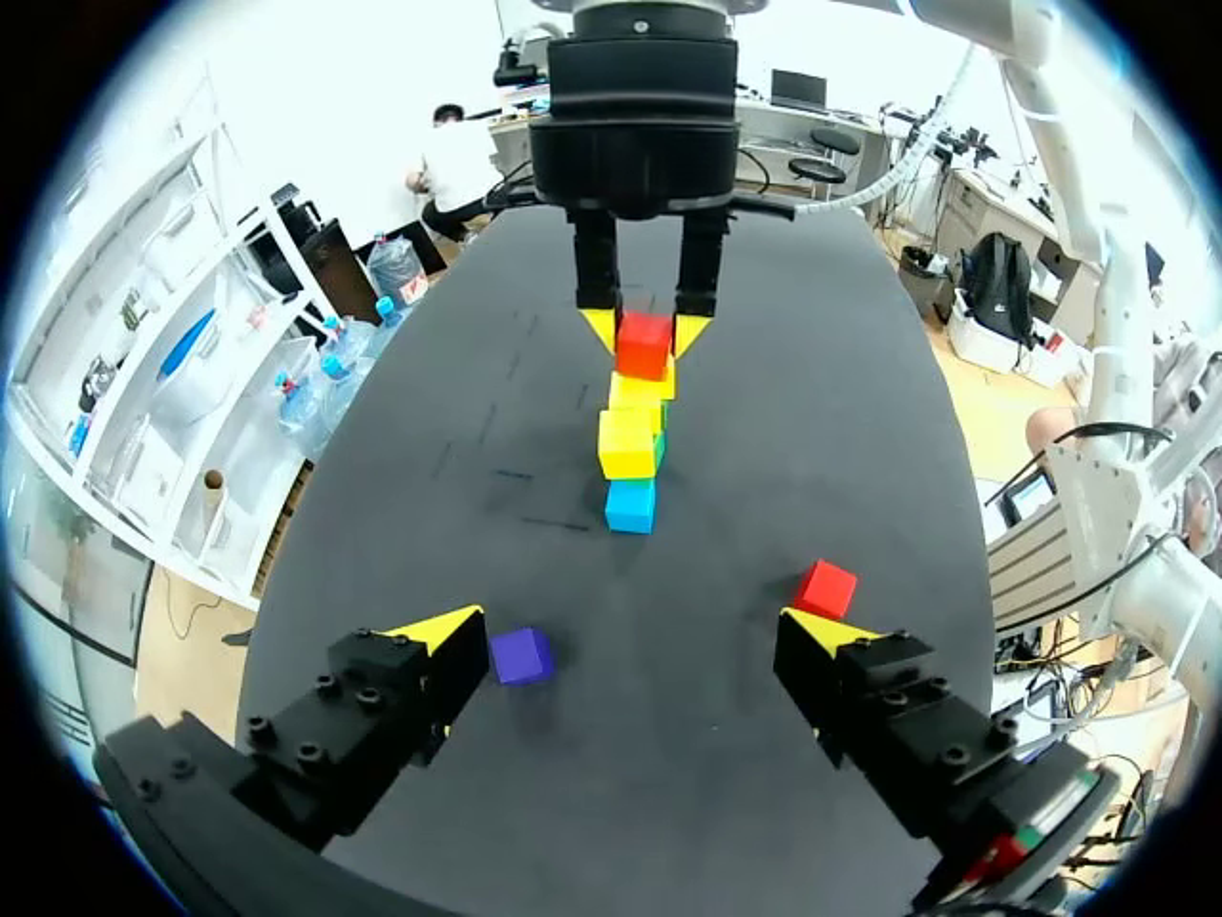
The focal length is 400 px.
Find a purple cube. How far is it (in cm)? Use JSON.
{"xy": [520, 650], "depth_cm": 22.4}
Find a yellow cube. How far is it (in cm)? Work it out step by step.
Pixel: (625, 430)
Edge pixels: (627, 409), (627, 478)
Size in the image = 478 − 409 = 69 px
True size ≈ 4.0 cm
Distance = focal length × true size ÷ size in the image = 400 × 4.0 ÷ 69 = 23.2 cm
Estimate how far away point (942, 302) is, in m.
1.388
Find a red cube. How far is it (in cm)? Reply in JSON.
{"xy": [825, 593], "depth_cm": 22.3}
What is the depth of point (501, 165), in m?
2.499
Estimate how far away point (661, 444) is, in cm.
28.8
